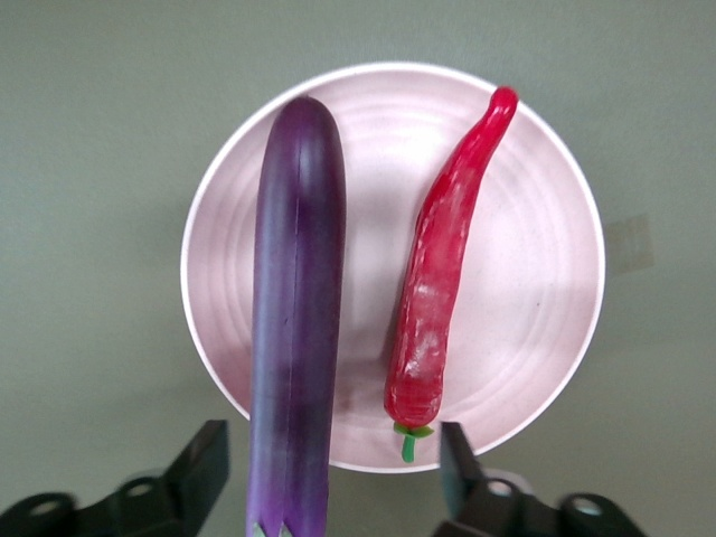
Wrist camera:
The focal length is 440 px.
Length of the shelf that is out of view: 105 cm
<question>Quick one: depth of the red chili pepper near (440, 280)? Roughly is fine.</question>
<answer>Close to 8 inches.</answer>
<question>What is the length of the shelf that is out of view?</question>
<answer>The shelf that is out of view is 105 cm long.</answer>
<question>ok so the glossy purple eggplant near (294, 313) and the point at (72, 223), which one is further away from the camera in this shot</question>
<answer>The point at (72, 223) sits farther back.</answer>
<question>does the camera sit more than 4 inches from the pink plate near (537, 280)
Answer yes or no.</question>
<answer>yes</answer>
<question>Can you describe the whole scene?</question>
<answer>A round, pale pink plate sits on a plain grey-green surface, seen from above. A purple eggplant and a red chili pepper lie on it, with the eggplant extending past the plate's edge. Two black gripper fingers reach in from the bottom of the picture.</answer>
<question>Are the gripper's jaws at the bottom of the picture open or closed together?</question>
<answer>The gripper's jaws are open, with a gap between them.</answer>
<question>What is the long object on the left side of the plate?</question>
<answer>A purple eggplant</answer>
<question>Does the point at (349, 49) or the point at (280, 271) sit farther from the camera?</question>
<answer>The farther one is the point at (349, 49).</answer>
